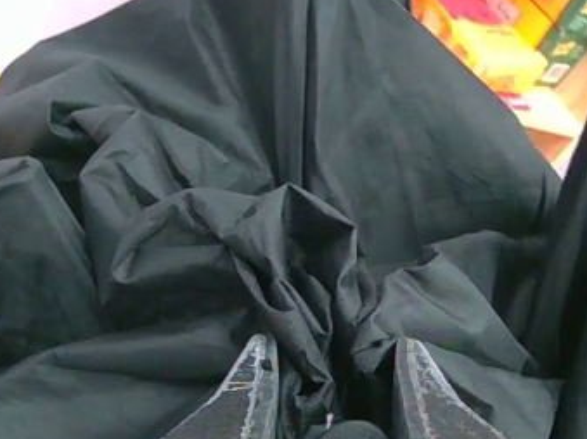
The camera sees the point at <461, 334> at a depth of 0.17 m.
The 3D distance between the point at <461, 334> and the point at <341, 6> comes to 0.12 m.
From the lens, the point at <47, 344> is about 0.19 m away.
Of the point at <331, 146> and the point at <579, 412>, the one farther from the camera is the point at <331, 146>.
